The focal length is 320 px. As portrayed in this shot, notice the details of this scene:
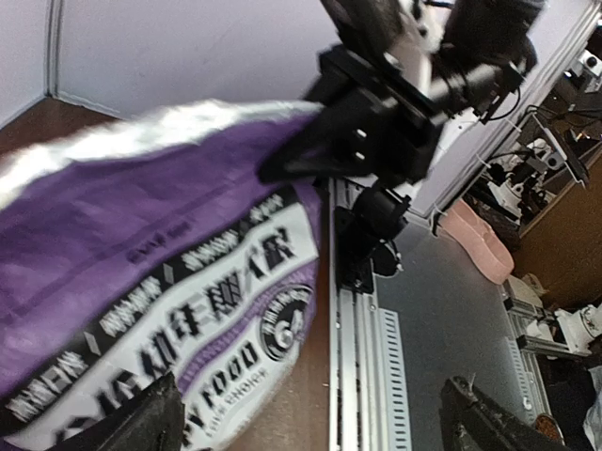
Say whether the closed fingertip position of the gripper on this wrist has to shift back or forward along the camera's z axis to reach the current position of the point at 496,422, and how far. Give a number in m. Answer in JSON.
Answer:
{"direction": "back", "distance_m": 0.032}

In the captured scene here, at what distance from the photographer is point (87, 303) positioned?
0.356 feet

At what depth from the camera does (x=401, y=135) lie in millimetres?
179

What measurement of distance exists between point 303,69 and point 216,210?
0.502 meters

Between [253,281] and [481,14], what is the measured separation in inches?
8.62

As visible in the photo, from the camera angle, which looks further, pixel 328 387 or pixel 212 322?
pixel 328 387

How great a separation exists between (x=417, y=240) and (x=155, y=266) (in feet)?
2.129

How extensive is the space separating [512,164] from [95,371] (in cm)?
135.2

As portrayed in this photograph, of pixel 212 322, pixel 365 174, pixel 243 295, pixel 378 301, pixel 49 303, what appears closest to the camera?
pixel 49 303

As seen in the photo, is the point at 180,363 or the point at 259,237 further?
the point at 259,237

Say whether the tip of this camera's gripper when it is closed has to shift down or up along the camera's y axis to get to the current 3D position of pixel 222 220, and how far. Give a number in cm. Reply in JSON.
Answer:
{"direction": "up", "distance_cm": 6.1}

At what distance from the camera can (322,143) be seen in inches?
6.90

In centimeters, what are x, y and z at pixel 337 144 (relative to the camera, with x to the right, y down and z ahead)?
(1.7, -5.6, 18.8)

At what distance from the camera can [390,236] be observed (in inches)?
19.67

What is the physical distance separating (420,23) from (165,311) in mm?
194

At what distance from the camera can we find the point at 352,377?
15.99 inches

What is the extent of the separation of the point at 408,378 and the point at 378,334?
0.085 meters

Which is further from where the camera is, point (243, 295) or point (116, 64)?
point (116, 64)

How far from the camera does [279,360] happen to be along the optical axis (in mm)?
231

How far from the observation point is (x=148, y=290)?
0.130 meters

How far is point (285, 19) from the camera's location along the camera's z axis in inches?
19.20

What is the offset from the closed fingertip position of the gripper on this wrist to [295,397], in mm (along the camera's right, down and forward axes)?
(-18, 149, 264)

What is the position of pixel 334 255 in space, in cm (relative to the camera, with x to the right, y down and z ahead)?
(4.4, 3.5, 55.2)

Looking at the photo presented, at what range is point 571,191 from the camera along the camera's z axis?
2.156 meters

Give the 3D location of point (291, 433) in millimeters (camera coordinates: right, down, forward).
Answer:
(-21, 234, 322)

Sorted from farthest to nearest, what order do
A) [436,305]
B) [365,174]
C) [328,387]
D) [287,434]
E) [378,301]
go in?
[436,305]
[378,301]
[328,387]
[287,434]
[365,174]

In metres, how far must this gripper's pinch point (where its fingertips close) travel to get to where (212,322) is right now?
0.091
